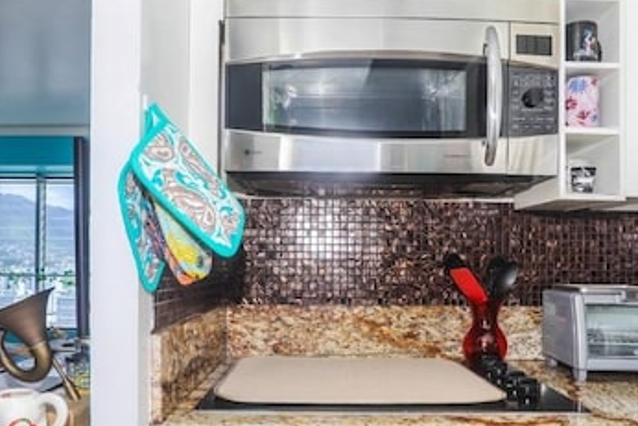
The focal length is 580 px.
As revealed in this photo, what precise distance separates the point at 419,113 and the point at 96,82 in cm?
66

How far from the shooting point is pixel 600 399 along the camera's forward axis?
3.82 feet

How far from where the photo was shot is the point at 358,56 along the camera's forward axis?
1277 millimetres

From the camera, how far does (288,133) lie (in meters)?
1.27

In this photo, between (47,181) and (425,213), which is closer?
(425,213)

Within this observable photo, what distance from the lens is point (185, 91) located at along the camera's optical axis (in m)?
1.35

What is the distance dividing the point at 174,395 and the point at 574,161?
1127 mm

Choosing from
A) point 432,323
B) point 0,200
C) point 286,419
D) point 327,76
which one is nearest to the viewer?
point 286,419

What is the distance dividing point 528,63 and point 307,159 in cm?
54

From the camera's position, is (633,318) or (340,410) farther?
(633,318)

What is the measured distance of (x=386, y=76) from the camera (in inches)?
51.0

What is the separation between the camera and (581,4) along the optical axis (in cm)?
141

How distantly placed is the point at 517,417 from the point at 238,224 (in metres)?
0.62

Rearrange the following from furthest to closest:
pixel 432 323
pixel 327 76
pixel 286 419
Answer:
1. pixel 432 323
2. pixel 327 76
3. pixel 286 419

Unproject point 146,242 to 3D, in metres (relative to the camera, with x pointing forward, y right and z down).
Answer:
(1.01, -0.29, 0.05)

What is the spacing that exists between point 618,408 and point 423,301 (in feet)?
2.05

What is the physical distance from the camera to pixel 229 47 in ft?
4.24

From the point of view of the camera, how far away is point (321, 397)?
1167mm

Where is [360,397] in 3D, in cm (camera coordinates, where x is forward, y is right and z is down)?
(117, 9, 38)

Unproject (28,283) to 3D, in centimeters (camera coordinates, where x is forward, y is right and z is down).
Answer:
(544, -267, 66)

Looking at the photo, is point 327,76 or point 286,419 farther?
point 327,76

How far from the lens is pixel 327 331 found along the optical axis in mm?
1633

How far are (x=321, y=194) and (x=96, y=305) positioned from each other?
765 mm
